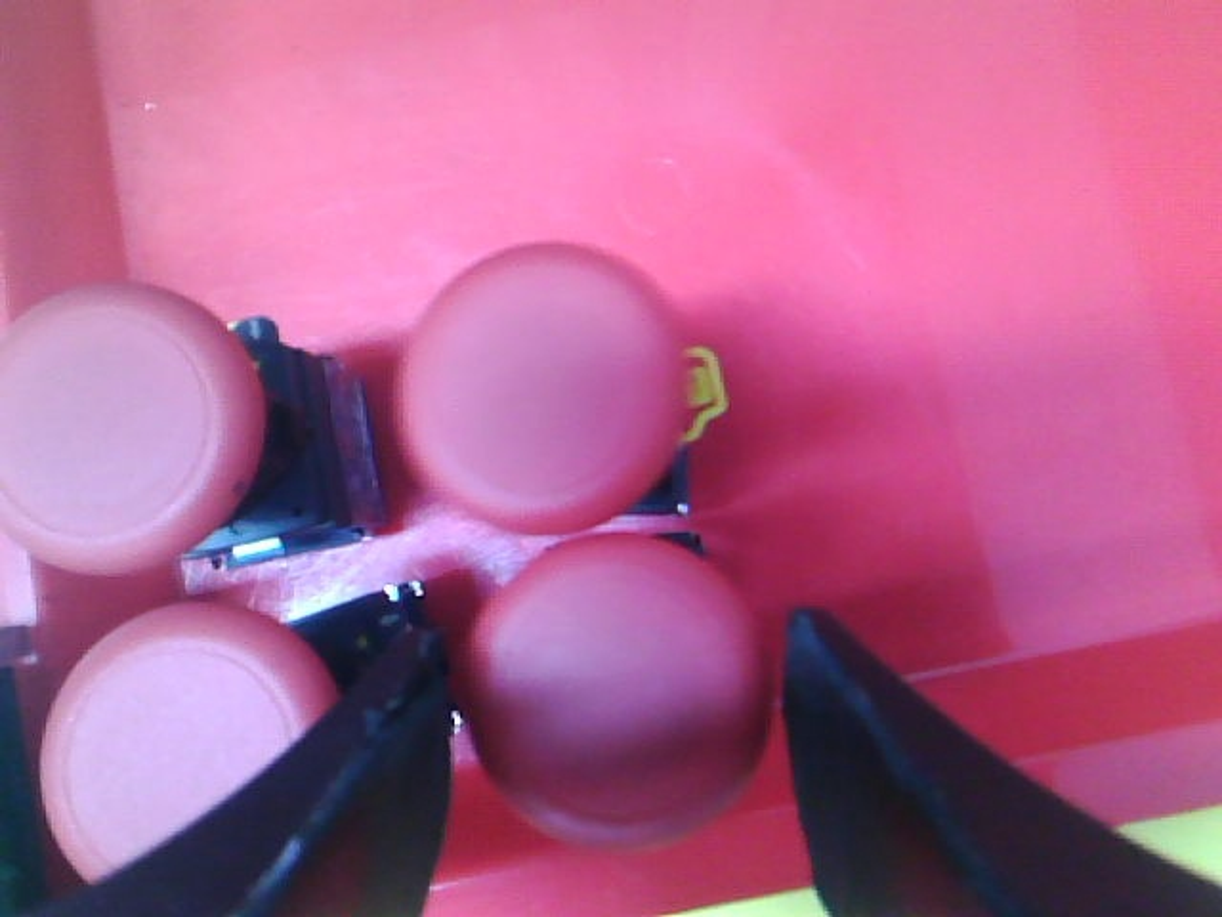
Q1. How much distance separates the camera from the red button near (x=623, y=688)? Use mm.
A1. 113 mm.

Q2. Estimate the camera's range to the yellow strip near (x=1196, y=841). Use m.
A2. 0.185 m.

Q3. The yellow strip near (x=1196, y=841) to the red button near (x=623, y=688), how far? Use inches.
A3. 5.7 in.

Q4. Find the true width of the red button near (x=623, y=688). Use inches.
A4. 1.5 in.

